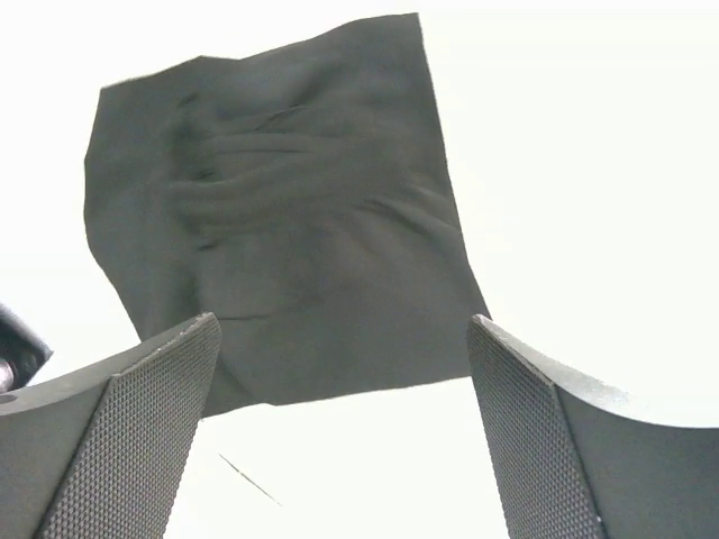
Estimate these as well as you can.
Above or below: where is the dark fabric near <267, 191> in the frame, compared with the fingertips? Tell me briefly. In the frame, the dark fabric near <267, 191> is above the fingertips.
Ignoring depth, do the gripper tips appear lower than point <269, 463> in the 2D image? No.
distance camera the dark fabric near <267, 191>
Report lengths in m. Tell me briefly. The dark fabric near <267, 191> sits 0.345 m from the camera.
